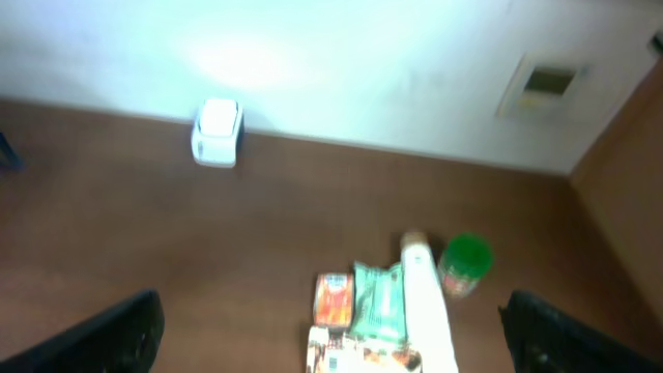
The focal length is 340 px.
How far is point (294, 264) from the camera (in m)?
0.555
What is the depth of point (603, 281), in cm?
59.1
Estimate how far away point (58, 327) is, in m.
0.449
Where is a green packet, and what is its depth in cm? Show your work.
Location: (378, 324)
Edges: (378, 338), (380, 268)
Size in the image = √((380 - 378)² + (338 - 268)²) = 70 px
True size ≈ 10.1 cm
Depth = focal length · true size / size in the image = 340 · 10.1 / 70 = 49.1 cm
